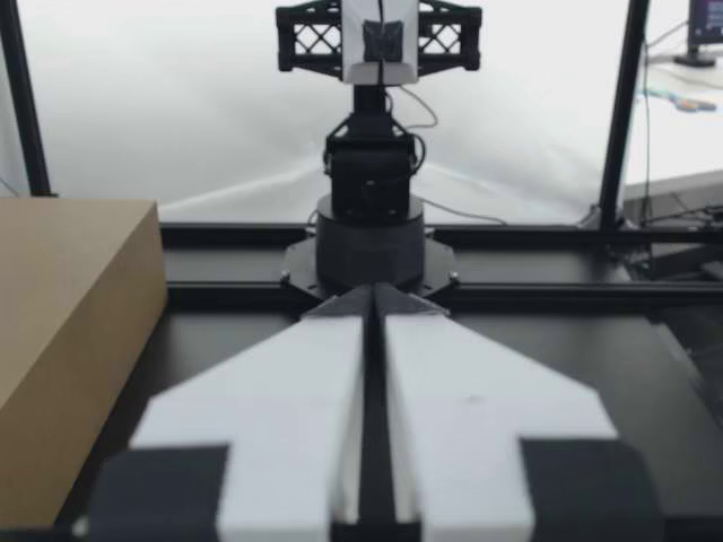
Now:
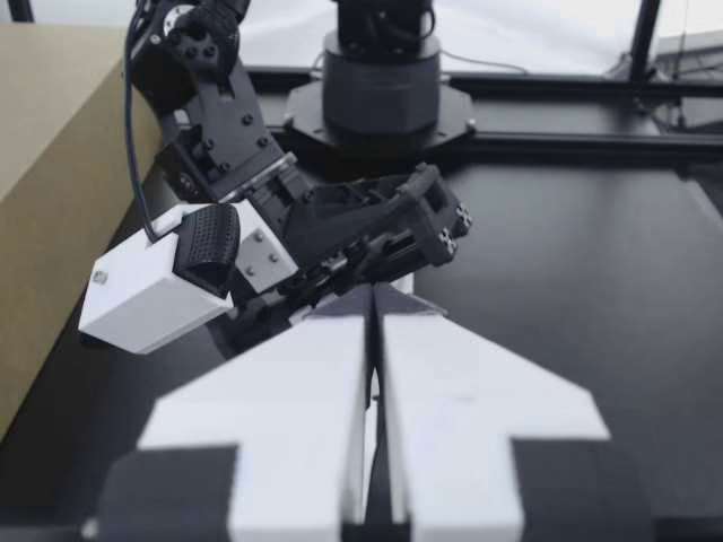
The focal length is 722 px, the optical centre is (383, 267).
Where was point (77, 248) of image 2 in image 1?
[89, 412]
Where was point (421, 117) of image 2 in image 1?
[408, 272]
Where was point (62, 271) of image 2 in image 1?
[75, 436]
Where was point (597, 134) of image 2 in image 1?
[573, 283]
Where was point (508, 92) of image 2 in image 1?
[489, 242]
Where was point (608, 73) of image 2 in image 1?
[580, 223]
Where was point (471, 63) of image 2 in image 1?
[452, 215]
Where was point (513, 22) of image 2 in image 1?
[491, 176]
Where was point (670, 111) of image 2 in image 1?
[641, 257]
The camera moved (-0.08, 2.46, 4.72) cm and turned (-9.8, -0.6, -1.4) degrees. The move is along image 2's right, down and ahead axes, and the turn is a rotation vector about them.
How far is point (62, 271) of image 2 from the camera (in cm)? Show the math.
Same point in image 1: (75, 436)
Lens distortion: small
Without the rotation = (75, 436) rotated by (9.8, 0.6, 1.4) degrees = (89, 302)
Shift in y = 302 − 271 = 31 px
Pixels from centre = 302 − 267 = 35 px
Depth = (focal length × move down − pixels from centre × move ahead) / shift = (722 × 2.46 − 35 × 4.72) / 31 = (1776.12 − 165.2) / 31 = 1610.92 / 31 = 52.0 cm
